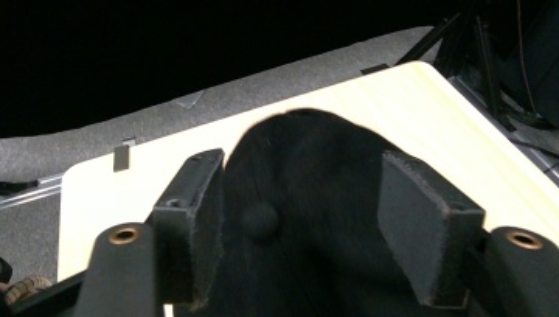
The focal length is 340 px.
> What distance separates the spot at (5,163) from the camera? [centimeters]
It's about 129.7 cm away.
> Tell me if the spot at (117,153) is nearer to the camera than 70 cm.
yes
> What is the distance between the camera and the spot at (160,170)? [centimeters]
Approximately 47.1 cm.
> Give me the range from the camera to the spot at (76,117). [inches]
45.3 in, roughly.
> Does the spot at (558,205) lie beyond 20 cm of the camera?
yes
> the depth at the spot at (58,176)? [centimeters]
121.5 cm.
